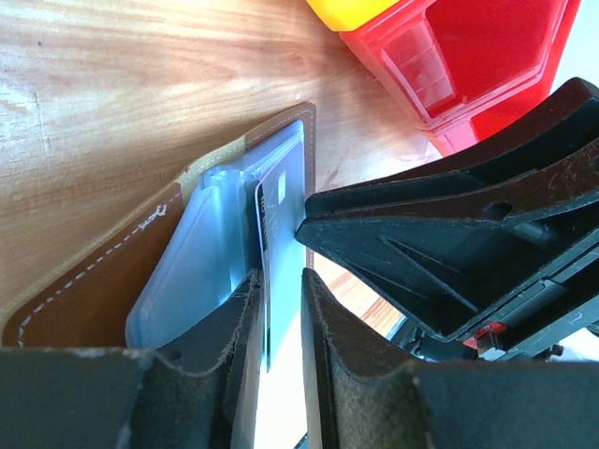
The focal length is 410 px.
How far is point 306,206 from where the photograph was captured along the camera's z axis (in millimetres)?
187

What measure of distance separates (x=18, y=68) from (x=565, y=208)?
0.502 ft

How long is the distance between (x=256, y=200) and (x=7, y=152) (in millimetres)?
73

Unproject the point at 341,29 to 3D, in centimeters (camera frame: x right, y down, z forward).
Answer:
(1.4, -6.8, 14.1)

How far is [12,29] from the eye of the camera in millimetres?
85

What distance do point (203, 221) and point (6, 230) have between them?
0.174 ft

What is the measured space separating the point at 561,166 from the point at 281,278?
10.9 cm

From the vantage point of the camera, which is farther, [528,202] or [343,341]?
[528,202]

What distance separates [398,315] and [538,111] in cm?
31.7

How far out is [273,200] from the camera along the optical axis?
153mm

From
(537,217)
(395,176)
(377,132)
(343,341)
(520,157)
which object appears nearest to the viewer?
(343,341)

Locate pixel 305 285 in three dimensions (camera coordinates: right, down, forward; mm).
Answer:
(2, 19, 123)

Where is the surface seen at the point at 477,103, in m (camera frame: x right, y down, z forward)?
(0.100, -0.068, 0.229)

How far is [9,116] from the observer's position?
8.9 cm

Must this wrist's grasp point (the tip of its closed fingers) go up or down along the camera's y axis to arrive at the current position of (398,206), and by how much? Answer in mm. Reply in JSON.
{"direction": "up", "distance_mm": 26}

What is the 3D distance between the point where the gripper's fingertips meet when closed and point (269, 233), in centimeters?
1.7

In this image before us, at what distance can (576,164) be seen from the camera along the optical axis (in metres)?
0.130

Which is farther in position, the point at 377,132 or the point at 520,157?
the point at 377,132

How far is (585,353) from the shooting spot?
0.415m

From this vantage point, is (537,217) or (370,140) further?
(370,140)

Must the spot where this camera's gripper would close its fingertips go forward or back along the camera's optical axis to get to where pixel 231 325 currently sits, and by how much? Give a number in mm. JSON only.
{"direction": "back", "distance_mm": 59}

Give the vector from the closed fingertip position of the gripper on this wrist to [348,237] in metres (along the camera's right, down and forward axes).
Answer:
(0.027, -0.014, 0.020)

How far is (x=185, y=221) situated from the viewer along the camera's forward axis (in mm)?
127

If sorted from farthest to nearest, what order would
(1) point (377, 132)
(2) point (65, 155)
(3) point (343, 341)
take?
(1) point (377, 132) > (2) point (65, 155) > (3) point (343, 341)

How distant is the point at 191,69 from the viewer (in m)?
0.128

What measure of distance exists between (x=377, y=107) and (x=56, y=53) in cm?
19.3

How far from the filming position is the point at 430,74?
0.633 ft
